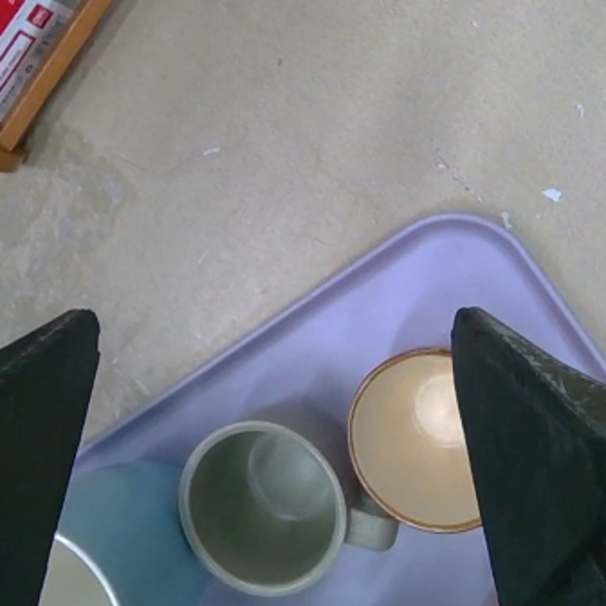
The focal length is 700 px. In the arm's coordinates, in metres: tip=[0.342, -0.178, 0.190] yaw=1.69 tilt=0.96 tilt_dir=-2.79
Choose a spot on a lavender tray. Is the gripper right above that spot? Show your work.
Lavender tray: at (394, 302)
Spot straight below the gripper: (405, 299)
Gap right in the picture ≈ -0.005 m
Gap up in the picture ≈ -0.001 m
Picture right, in the arm's axes = (cos(yaw), sin(yaw)) = (cos(1.69), sin(1.69)) = (-0.119, 0.993)
Picture up, in the arm's axes = (-sin(yaw), cos(yaw)) = (-0.993, -0.119)
Move = gap right × picture right + gap up × picture up = -0.005 × (-0.119, 0.993) + (-0.001) × (-0.993, -0.119) = (0.002, -0.005) m
New position = tip + move = (0.342, -0.178) + (0.002, -0.005) = (0.344, -0.183) m
Length of the move = √(0.002² + (-0.005)²) = 0.005 m
Lined up (within 0.02 m)? 0.005 < 0.02, so yes
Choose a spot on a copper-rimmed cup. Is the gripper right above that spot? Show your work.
Copper-rimmed cup: at (404, 428)
Spot straight below the gripper: (405, 299)
Gap right in the picture ≈ 0.004 m
Gap up in the picture ≈ -0.049 m
Picture right, in the arm's axes = (cos(yaw), sin(yaw)) = (cos(1.69), sin(1.69)) = (-0.119, 0.993)
Picture up, in the arm's axes = (-sin(yaw), cos(yaw)) = (-0.993, -0.119)
Move = gap right × picture right + gap up × picture up = 0.004 × (-0.119, 0.993) + (-0.049) × (-0.993, -0.119) = (0.048, 0.010) m
New position = tip + move = (0.342, -0.178) + (0.048, 0.010) = (0.390, -0.168) m
Length of the move = √(0.048² + 0.010²) = 0.049 m
Lined up (within 0.02 m)? 0.049 ≥ 0.02, so no
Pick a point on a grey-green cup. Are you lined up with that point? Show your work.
Grey-green cup: at (273, 500)
Spot straight below the gripper: (405, 299)
Gap right in the picture ≈ -0.059 m
Gap up in the picture ≈ -0.090 m
Picture right, in the arm's axes = (cos(yaw), sin(yaw)) = (cos(1.69), sin(1.69)) = (-0.119, 0.993)
Picture up, in the arm's axes = (-sin(yaw), cos(yaw)) = (-0.993, -0.119)
Move = gap right × picture right + gap up × picture up = -0.059 × (-0.119, 0.993) + (-0.090) × (-0.993, -0.119) = (0.096, -0.048) m
New position = tip + move = (0.342, -0.178) + (0.096, -0.048) = (0.438, -0.226) m
Length of the move = √(0.096² + (-0.048)²) = 0.107 m
Lined up (within 0.02 m)? 0.107 ≥ 0.02, so no
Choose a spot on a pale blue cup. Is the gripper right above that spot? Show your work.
Pale blue cup: at (119, 525)
Spot straight below the gripper: (405, 299)
Gap right in the picture ≈ -0.091 m
Gap up in the picture ≈ -0.081 m
Picture right, in the arm's axes = (cos(yaw), sin(yaw)) = (cos(1.69), sin(1.69)) = (-0.119, 0.993)
Picture up, in the arm's axes = (-sin(yaw), cos(yaw)) = (-0.993, -0.119)
Move = gap right × picture right + gap up × picture up = -0.091 × (-0.119, 0.993) + (-0.081) × (-0.993, -0.119) = (0.091, -0.081) m
New position = tip + move = (0.342, -0.178) + (0.091, -0.081) = (0.433, -0.259) m
Length of the move = √(0.091² + (-0.081)²) = 0.122 m
Lined up (within 0.02 m)? 0.122 ≥ 0.02, so no
